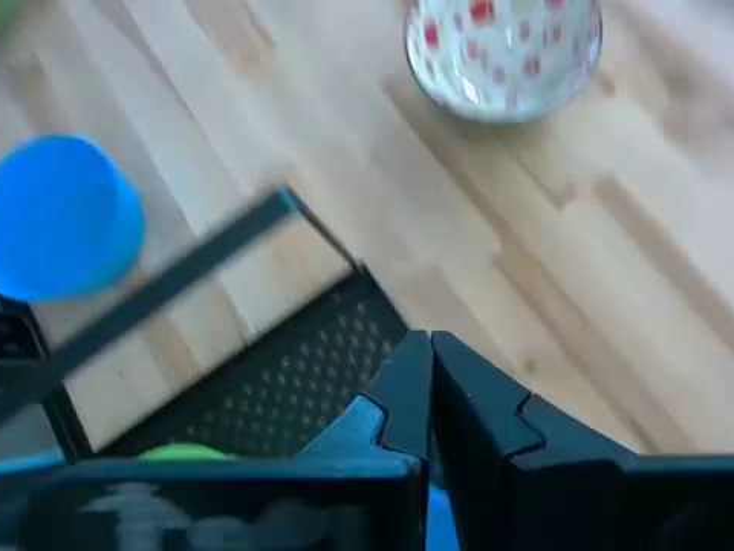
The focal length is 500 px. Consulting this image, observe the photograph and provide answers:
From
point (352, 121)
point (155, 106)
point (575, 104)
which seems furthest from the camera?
point (155, 106)

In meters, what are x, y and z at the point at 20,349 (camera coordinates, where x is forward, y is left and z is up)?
(0.360, 0.243, -0.052)

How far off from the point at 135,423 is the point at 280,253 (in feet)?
0.52

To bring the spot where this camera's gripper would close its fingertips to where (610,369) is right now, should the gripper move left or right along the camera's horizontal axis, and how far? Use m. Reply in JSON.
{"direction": "right", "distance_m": 0.136}

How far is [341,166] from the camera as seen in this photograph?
1.204ft

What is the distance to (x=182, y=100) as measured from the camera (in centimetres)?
40.8

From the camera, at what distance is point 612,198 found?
0.32 m

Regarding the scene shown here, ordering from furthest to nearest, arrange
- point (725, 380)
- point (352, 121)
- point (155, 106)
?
1. point (155, 106)
2. point (352, 121)
3. point (725, 380)

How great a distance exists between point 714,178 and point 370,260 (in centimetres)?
23.4

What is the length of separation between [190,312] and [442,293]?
182 mm

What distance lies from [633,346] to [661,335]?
0.059ft

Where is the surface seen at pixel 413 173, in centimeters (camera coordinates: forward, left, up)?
(35.4, -3.4, 7.3)

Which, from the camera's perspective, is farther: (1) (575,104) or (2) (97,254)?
(2) (97,254)

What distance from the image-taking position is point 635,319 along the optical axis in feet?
1.00

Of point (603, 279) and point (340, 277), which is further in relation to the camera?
point (340, 277)

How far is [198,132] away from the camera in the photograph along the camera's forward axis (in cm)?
39.8

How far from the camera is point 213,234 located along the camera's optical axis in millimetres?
201

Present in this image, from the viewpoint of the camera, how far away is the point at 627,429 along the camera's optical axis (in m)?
0.29

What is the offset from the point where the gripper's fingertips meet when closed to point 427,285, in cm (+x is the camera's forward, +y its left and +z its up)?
(22.8, -2.5, 1.1)

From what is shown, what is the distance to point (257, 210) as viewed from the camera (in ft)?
0.66

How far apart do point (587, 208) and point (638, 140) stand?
0.06 metres

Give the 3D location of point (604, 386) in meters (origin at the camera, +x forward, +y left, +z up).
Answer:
(0.300, -0.147, -0.069)

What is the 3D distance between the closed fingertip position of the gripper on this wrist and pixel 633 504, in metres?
0.07

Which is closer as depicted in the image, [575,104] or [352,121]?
[575,104]

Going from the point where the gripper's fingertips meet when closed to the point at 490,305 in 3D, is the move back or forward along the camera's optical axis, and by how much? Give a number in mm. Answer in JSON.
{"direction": "forward", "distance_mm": 216}

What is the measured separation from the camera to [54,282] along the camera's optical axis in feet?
1.26

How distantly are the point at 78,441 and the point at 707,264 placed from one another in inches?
17.45
